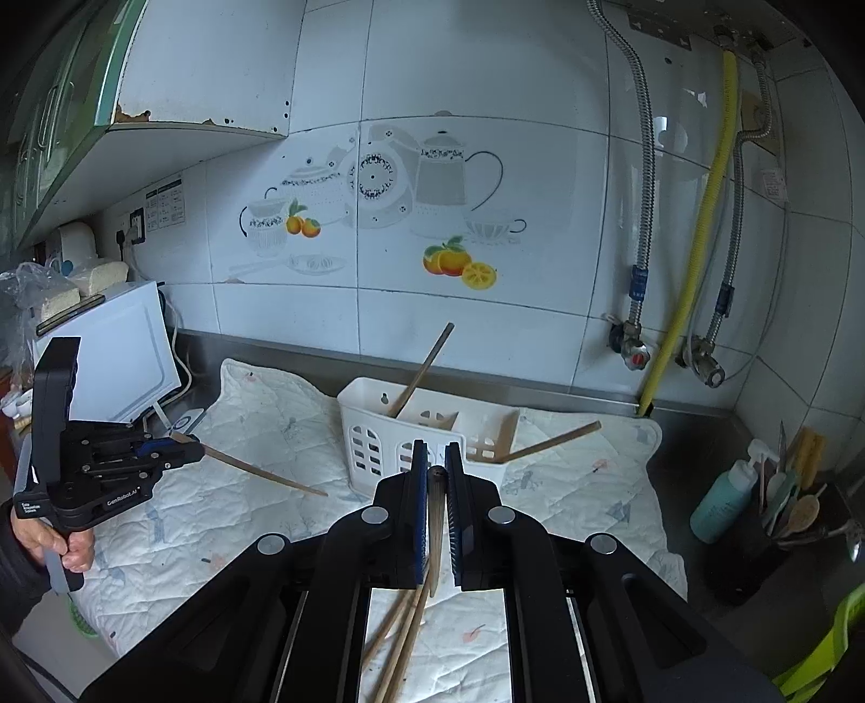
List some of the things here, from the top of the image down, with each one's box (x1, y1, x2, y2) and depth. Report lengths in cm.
- metal valve: [609, 321, 651, 370], 38.0 cm
- metal valve: [691, 335, 726, 389], 33.0 cm
- white quilted mat: [74, 360, 686, 703], 28.4 cm
- white plastic basket: [337, 377, 519, 496], 35.8 cm

